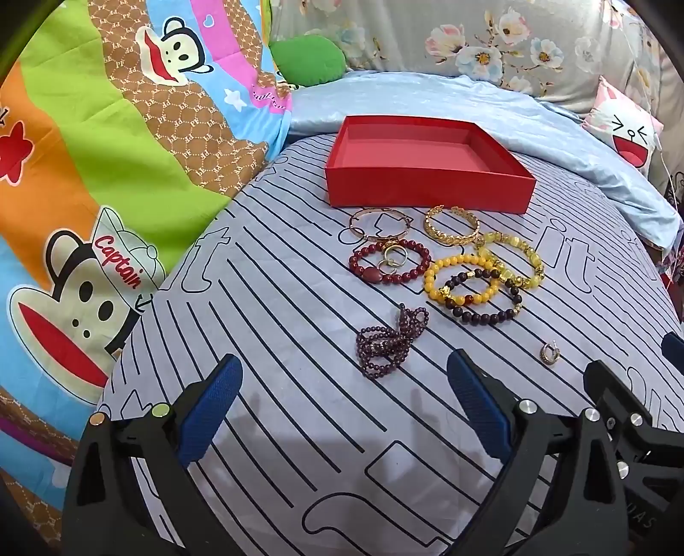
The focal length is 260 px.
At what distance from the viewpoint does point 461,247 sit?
23.4 centimetres

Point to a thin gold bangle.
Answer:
(378, 225)

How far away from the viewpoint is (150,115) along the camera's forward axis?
0.26 meters

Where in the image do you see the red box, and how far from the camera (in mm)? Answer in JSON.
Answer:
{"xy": [428, 188], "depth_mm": 259}

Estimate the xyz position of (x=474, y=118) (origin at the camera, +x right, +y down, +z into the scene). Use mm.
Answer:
(290, -349, 446)

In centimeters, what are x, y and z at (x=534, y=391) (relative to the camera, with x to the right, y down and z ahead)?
(13.5, 8.0, 13.6)

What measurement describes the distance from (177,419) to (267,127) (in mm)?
531

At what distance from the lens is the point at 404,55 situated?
82.9 centimetres

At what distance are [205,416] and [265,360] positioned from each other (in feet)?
0.33

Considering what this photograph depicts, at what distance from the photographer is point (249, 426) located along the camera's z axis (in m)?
0.14

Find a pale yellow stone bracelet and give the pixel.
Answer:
(513, 261)

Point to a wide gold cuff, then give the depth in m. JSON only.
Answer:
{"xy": [452, 225], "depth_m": 0.255}

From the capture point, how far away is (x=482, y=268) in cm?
21.4

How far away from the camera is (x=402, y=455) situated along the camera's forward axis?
0.410 ft

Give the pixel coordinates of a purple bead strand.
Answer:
(389, 340)

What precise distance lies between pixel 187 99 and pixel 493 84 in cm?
122.2

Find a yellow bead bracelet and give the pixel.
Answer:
[460, 280]

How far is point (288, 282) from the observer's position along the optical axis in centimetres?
22.2

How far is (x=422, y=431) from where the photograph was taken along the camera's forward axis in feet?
0.44

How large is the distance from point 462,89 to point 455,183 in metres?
0.86

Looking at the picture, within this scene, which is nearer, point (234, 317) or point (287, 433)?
point (287, 433)

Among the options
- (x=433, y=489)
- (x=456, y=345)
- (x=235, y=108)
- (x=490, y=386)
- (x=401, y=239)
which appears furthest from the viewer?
(x=235, y=108)

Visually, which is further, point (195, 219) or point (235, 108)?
point (235, 108)
